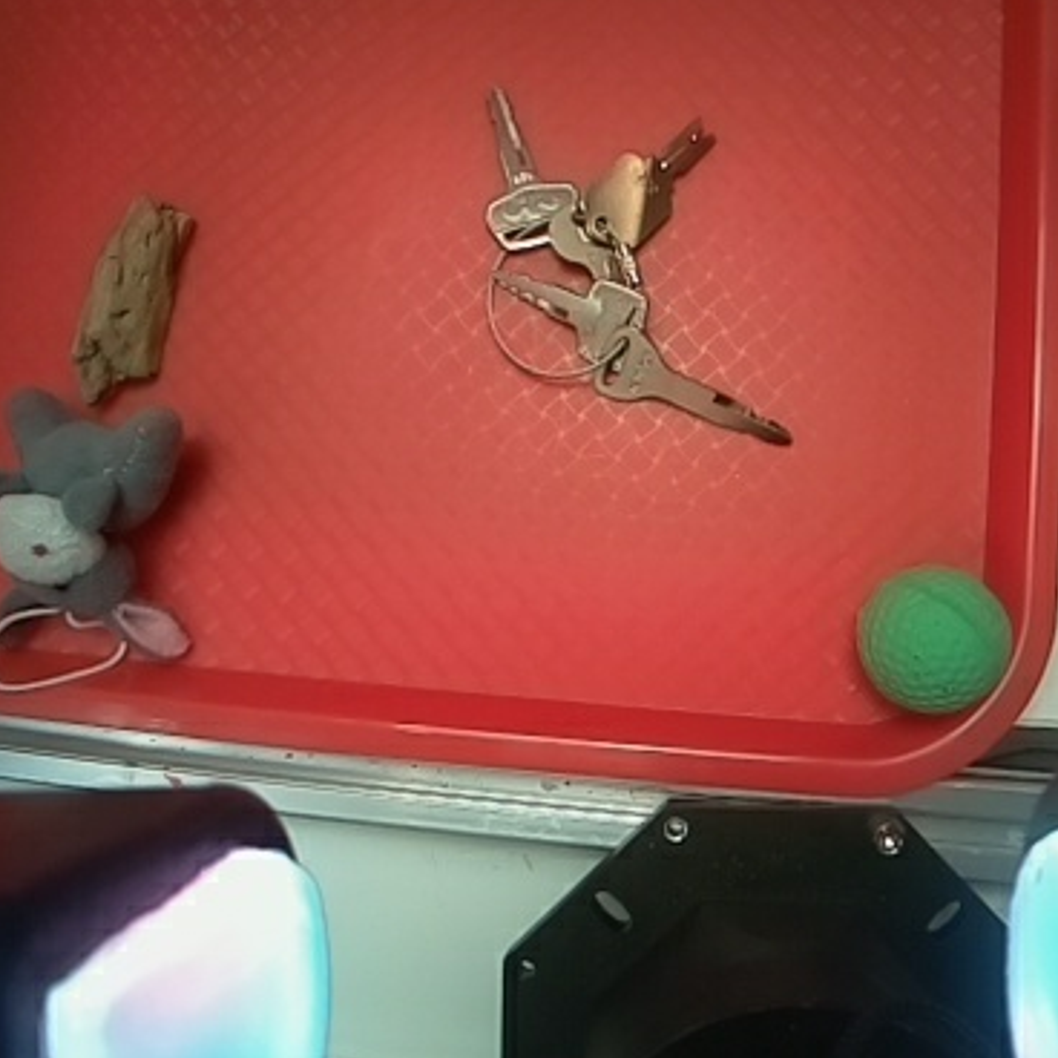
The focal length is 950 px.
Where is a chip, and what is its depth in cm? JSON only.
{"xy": [130, 300], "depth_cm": 29.3}
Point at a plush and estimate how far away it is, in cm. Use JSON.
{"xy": [73, 530], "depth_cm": 26.3}
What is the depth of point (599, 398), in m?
0.295
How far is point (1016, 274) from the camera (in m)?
0.290
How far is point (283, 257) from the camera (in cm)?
30.0
